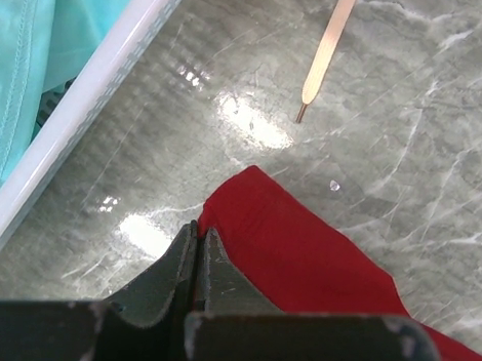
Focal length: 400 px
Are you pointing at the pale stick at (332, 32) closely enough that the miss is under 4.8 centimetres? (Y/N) N
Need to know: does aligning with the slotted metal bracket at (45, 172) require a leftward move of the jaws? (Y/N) Not visible
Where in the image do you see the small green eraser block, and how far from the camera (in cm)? Small green eraser block not found
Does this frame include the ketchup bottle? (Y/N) N
